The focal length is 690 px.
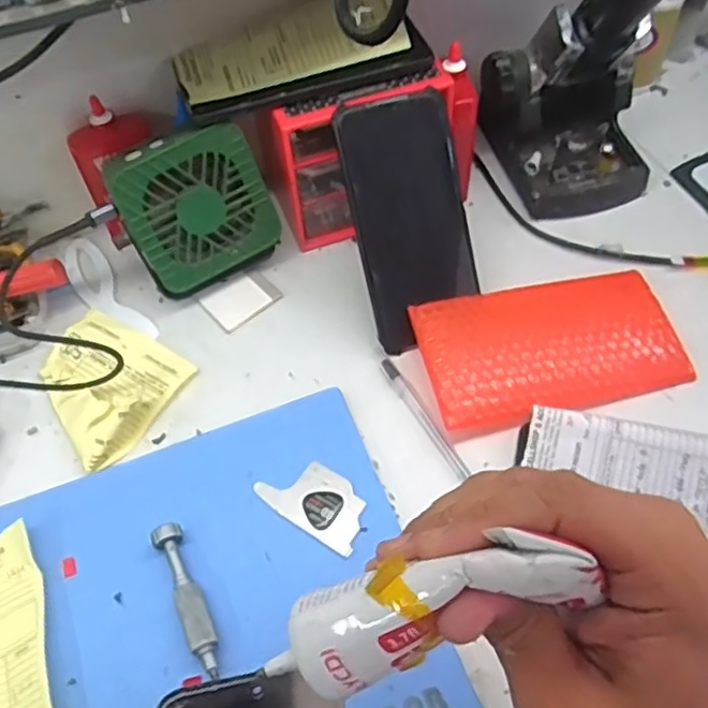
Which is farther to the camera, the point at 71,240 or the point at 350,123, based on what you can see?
the point at 71,240

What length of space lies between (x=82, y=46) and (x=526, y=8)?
37.3 cm

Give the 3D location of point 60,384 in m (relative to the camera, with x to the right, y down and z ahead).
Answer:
(-0.206, 0.021, 0.488)

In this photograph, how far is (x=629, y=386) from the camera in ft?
1.505

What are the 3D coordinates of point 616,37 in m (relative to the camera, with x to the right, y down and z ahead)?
(0.182, -0.220, 0.481)

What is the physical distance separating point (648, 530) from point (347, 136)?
0.325 meters

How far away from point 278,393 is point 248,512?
0.293ft

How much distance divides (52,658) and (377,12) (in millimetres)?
444

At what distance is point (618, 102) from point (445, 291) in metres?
0.232

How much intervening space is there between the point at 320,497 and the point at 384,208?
0.195m

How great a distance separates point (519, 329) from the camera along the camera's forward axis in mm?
468

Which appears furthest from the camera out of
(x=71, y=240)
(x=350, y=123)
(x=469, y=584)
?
(x=71, y=240)

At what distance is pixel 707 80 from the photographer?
66.7cm

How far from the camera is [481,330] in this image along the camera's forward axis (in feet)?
1.525

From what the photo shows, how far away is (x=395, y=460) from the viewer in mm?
446

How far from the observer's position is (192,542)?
413mm

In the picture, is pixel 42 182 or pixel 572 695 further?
pixel 42 182

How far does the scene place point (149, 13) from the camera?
0.474 metres

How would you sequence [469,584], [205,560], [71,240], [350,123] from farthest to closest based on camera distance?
[71,240]
[350,123]
[205,560]
[469,584]

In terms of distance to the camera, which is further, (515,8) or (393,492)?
(515,8)

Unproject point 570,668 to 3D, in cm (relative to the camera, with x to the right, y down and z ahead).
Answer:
(6.7, 9.8, 21.6)

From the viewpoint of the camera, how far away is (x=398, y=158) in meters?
0.466

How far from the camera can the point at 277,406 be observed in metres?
0.472
